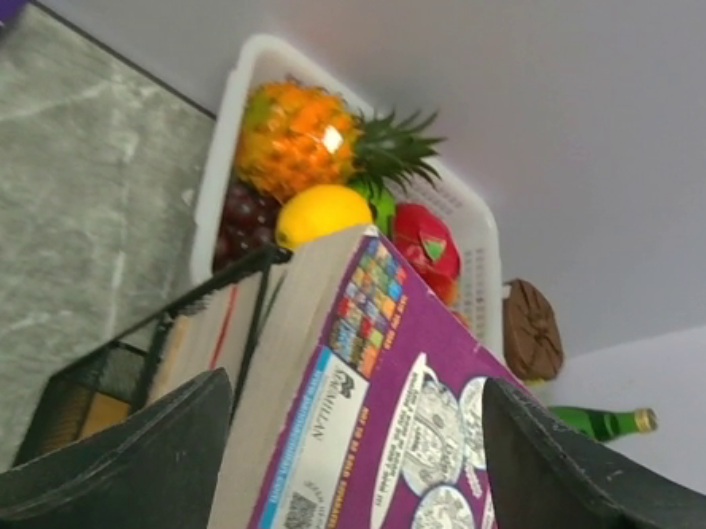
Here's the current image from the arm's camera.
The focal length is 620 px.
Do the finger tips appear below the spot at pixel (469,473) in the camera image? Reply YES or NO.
NO
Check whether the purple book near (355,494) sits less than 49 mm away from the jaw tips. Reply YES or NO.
NO
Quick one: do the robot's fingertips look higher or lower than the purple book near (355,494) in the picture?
higher
